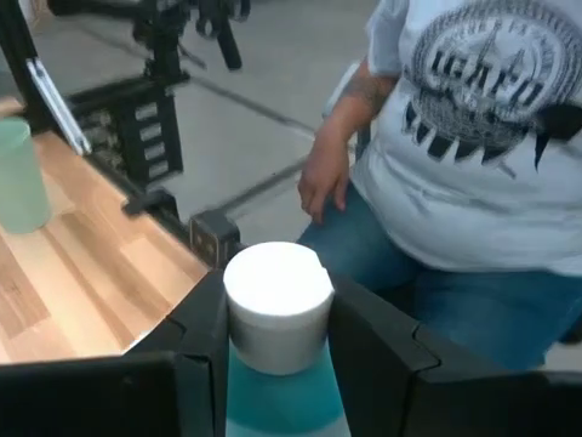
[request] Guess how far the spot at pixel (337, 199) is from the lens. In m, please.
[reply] 0.767
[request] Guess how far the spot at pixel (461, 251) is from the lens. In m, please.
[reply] 0.639
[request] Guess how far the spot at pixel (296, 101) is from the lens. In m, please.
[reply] 2.628
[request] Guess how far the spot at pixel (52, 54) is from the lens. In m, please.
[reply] 3.227
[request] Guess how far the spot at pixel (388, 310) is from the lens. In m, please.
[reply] 0.082
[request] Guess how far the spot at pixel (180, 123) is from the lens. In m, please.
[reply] 2.375
